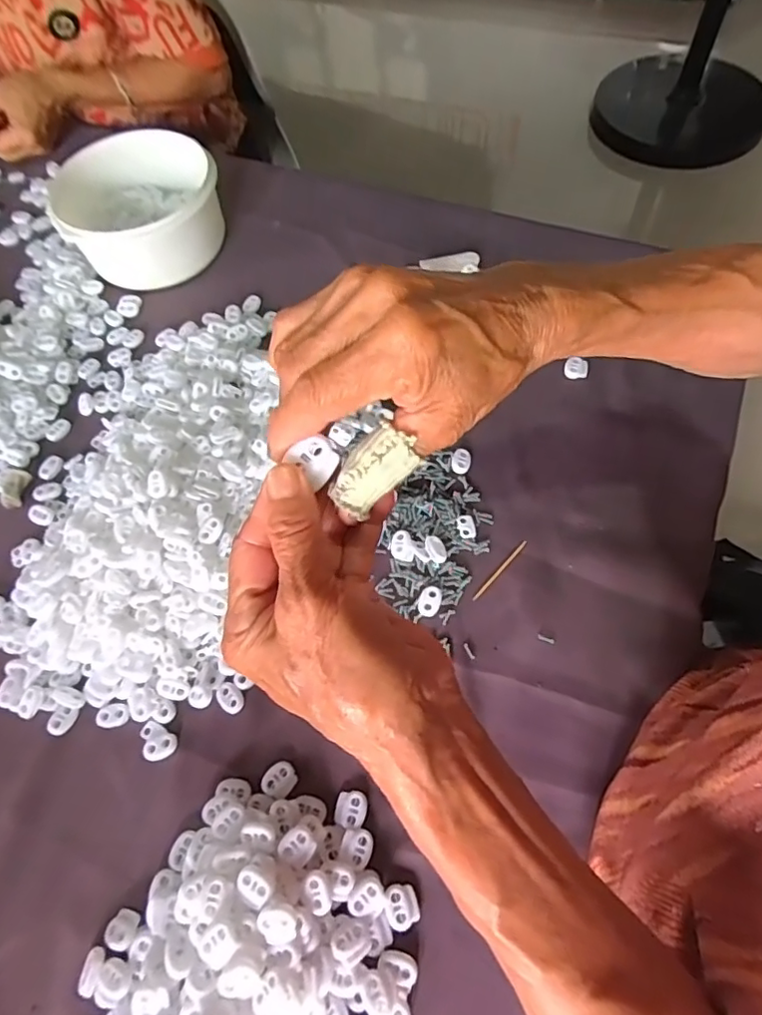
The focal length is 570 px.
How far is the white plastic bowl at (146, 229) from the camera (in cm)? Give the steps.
Edges: (46, 210), (222, 210)
Actual span ≈ 17.9 cm
Span in pixels = 222 - 46 = 176 px
Distance = focal length × actual span / span in pixels = 570 × 17.9 / 176 = 58.0 cm
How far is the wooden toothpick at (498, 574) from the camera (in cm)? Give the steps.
Edges: (526, 541), (473, 601)
Actual span ≈ 6.1 cm
Span in pixels = √((526 - 473)² + (601 - 541)²) = 80 px
Distance = focal length × actual span / span in pixels = 570 × 6.1 / 80 = 43.5 cm
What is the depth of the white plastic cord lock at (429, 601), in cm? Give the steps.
Edges: (430, 585), (429, 618)
Actual span ≈ 2.4 cm
Span in pixels = √((430 - 429)² + (618 - 585)²) = 33 px
Distance = focal length × actual span / span in pixels = 570 × 2.4 / 33 = 41.5 cm
